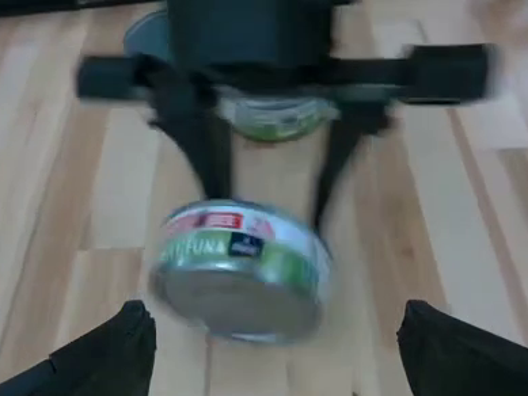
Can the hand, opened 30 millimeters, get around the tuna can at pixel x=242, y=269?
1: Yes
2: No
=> 2: No
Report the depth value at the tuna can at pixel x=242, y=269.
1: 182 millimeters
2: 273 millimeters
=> 1: 182 millimeters
